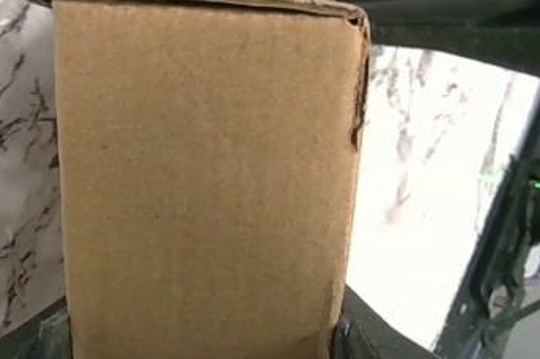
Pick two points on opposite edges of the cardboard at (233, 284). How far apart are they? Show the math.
Actual size ≈ 5.0 cm
Opposite edges: (66, 284), (343, 284)
Apparent size = 343 - 66 = 277 px
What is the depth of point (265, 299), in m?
0.111
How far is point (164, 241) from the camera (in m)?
0.107
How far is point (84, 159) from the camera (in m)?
0.102
